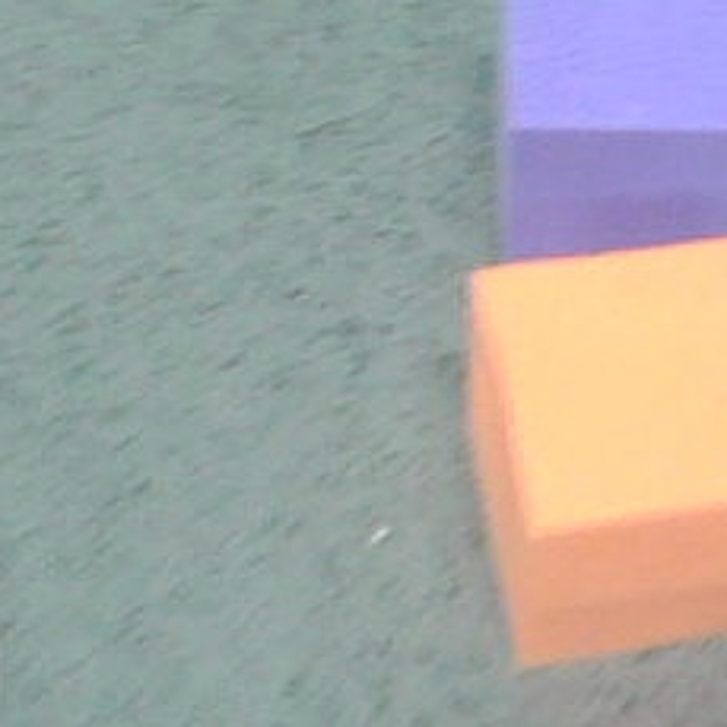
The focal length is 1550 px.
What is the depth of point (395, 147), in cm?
40.7
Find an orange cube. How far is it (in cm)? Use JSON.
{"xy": [655, 465], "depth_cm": 28.1}
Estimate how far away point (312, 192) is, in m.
0.396
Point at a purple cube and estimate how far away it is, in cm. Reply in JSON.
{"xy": [639, 74], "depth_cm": 34.6}
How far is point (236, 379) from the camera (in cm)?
36.0
